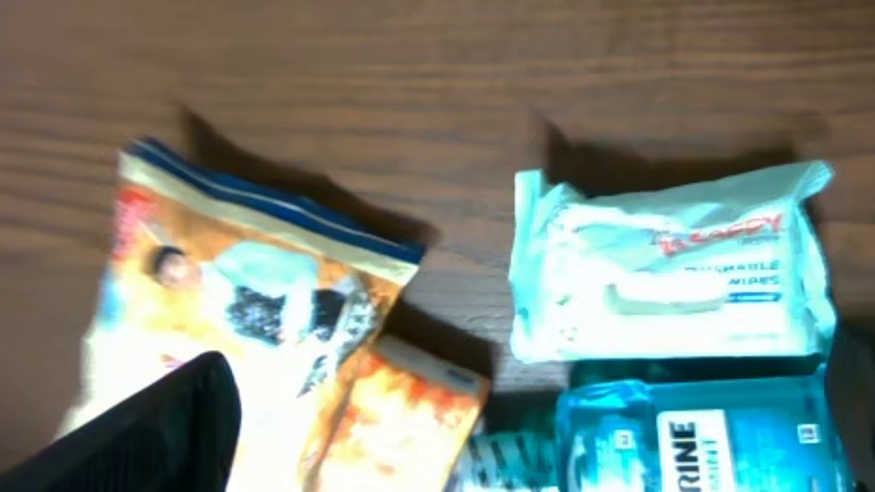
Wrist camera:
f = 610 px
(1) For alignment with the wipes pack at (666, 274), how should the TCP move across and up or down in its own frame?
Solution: It's 2 inches right and 2 inches down.
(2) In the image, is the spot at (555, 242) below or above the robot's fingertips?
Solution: In the image, the spot at (555, 242) is above the robot's fingertips.
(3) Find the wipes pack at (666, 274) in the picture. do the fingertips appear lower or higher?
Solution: The fingertips are lower in the picture.
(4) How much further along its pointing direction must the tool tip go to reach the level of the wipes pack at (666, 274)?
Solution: Something like 5 inches.
